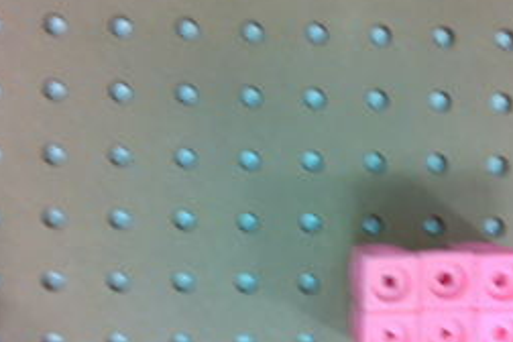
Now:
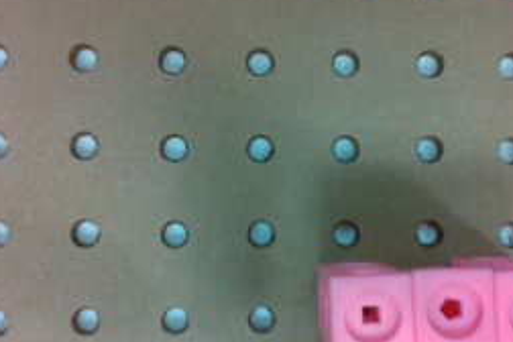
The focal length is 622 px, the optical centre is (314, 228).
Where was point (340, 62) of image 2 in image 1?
[374, 98]
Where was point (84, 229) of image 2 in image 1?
[183, 217]
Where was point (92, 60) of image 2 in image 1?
[192, 95]
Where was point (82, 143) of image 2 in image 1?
[183, 156]
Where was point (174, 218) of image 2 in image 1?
[248, 211]
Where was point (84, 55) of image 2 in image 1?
[186, 92]
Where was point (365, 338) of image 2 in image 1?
[384, 297]
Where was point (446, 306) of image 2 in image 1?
[441, 277]
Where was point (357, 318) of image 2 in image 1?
[379, 284]
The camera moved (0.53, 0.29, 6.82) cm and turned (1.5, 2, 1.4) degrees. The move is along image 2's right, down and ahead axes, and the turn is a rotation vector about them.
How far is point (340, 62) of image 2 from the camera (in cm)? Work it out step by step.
Same point in image 1: (374, 98)
Lens distortion: small
Corrected for the turn = (374, 98) rotated by (-1.5, -2, -1.4) degrees = (349, 114)
Parallax in y = 114 - 62 = 52 px
Pixels from centre = 114 - 228 = -114 px
Depth = (focal length · move down - pixels from centre · move ahead) / parallax = (622 · 0.29 - (-114) · 6.82) / 52 = (180.38 - (-777.48)) / 52 = 957.86 / 52 = 18.4 cm
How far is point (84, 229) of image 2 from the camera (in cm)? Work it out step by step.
Same point in image 1: (183, 217)
Lens distortion: small
Corrected for the turn = (183, 217) rotated by (-1.5, -2, -1.4) degrees = (160, 237)
Parallax in x = 160 - 84 = 76 px
Pixels from centre = 160 - 314 = -154 px
Depth = (focal length · move right - pixels from centre · move ahead) / parallax = (622 · 0.53 - (-154) · 6.82) / 76 = (329.66 - (-1050.28)) / 76 = 1379.94 / 76 = 18.2 cm
